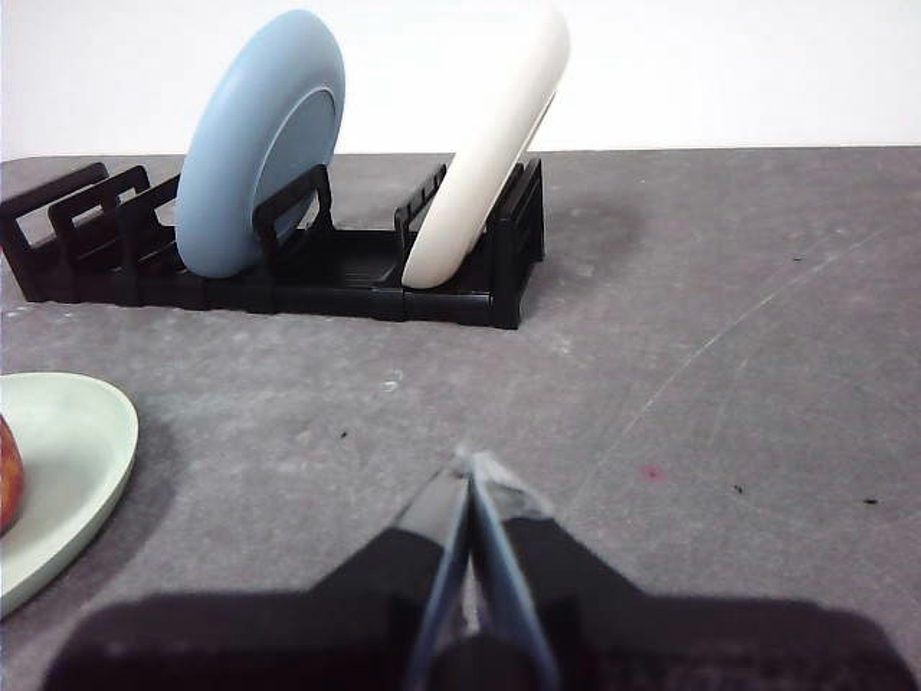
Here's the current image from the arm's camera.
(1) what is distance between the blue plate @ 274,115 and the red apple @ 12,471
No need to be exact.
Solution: 0.23 m.
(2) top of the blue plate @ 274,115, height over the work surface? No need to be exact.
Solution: 0.18 m.
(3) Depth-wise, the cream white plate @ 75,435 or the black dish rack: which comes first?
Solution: The cream white plate.
